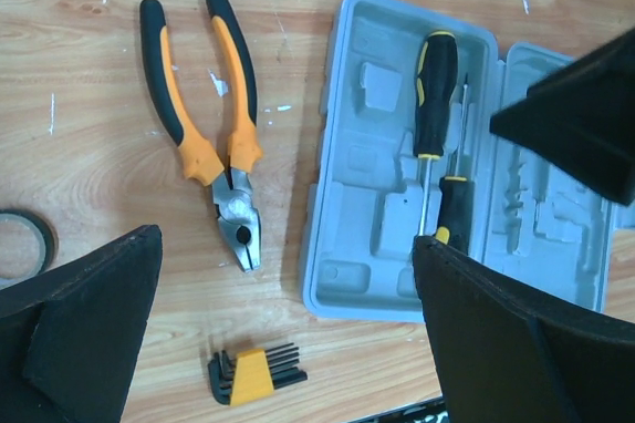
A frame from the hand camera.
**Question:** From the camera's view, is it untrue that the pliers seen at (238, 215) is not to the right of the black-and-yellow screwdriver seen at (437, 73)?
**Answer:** no

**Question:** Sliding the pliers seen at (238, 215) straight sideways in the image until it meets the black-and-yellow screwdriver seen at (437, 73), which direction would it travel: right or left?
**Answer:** right

